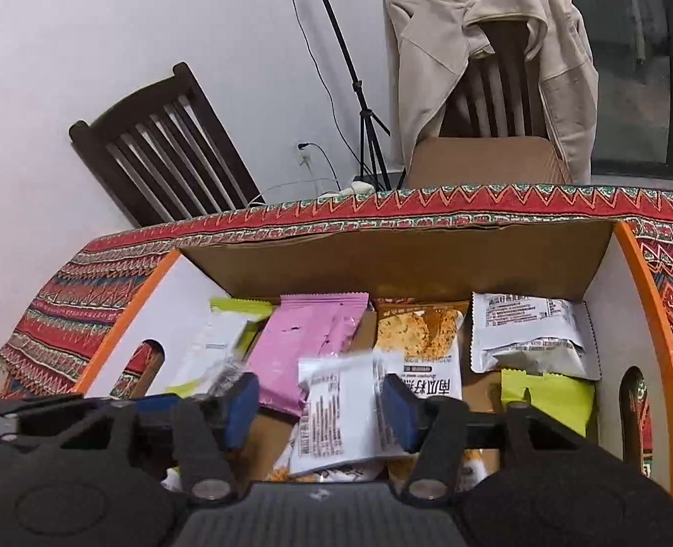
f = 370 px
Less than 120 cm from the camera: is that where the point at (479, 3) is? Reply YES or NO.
YES
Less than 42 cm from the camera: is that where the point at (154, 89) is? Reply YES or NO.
NO
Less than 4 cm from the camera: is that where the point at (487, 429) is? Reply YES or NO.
NO
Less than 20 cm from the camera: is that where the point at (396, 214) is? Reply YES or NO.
NO
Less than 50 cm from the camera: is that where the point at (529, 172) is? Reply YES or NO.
NO
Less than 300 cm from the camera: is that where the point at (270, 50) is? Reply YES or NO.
YES
